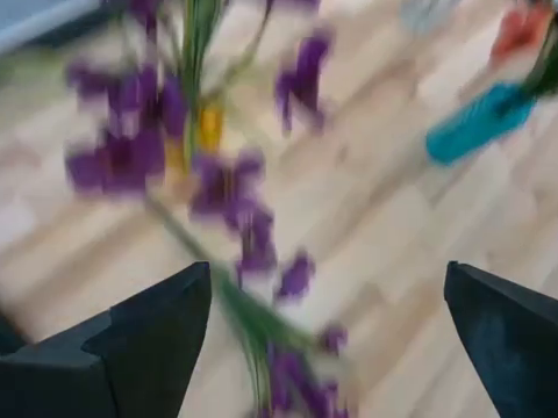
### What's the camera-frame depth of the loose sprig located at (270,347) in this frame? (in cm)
That's 37.9 centimetres.

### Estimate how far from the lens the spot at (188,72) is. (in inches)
I'd say 16.7 inches.

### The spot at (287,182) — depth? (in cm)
The spot at (287,182) sits about 42.9 centimetres away.

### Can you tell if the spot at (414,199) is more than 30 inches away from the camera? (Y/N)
N

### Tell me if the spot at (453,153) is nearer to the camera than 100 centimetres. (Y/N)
Y

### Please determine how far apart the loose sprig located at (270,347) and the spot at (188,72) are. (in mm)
Straight line: 310 millimetres.

